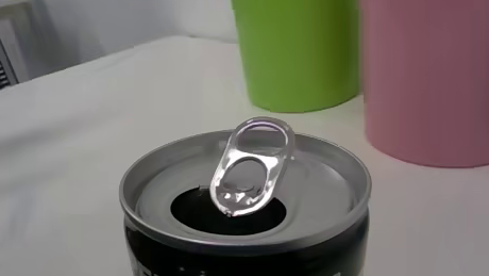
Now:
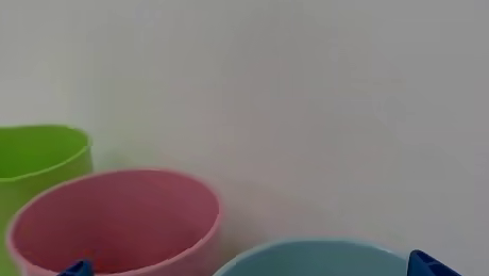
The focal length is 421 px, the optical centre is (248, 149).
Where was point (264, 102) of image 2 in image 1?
out of view
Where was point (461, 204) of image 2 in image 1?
out of view
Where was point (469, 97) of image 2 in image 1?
out of view
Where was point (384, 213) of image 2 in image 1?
out of view
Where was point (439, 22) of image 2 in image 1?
out of view
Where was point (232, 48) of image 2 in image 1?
out of view
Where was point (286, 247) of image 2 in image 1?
out of view
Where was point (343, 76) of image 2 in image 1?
out of view
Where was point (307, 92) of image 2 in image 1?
out of view
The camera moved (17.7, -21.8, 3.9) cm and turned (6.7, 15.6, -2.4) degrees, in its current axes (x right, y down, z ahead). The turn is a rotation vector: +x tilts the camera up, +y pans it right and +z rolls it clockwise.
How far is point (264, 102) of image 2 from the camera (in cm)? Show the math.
Match in image 1: out of view, so can't triangulate
Depth ≈ 38.8 cm
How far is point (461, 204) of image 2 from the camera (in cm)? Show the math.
Match in image 1: out of view, so can't triangulate
Depth ≈ 33.9 cm
